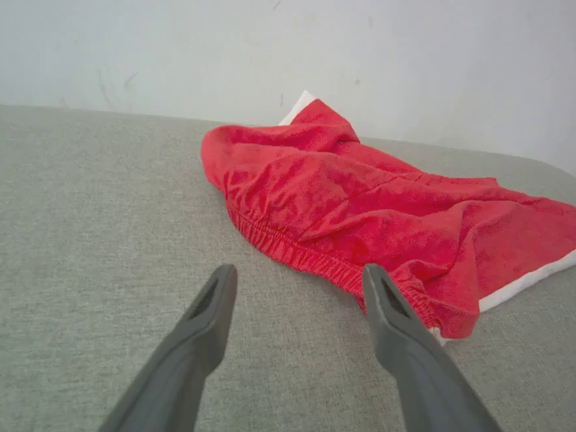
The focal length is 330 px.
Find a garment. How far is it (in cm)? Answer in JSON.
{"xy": [335, 208], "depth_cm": 20.1}
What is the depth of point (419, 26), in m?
0.518
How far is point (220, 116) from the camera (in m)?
0.534
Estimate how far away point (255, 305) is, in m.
0.179
